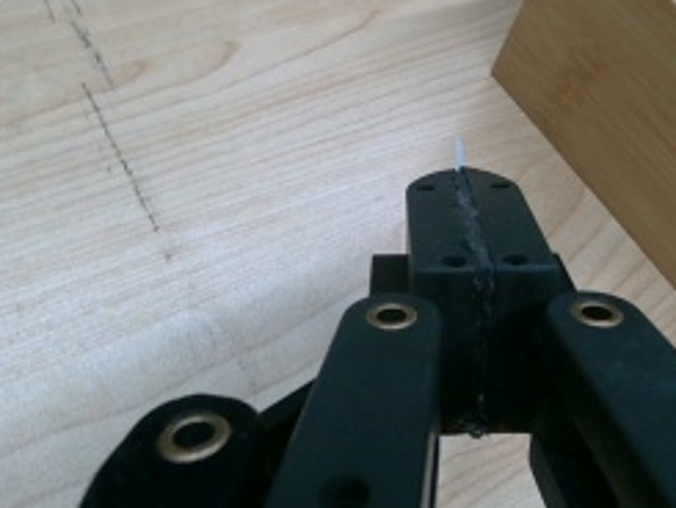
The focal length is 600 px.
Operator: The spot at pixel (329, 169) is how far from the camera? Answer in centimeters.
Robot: about 20.2 centimeters
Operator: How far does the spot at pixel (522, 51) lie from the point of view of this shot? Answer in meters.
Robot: about 0.220 meters
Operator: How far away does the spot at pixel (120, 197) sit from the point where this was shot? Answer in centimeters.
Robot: about 18.6 centimeters
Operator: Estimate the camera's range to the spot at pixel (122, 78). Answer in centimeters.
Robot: about 21.0 centimeters
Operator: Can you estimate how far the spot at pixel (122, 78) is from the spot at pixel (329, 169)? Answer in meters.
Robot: about 0.076 meters
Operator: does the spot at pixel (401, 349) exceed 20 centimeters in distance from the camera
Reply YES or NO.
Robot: NO
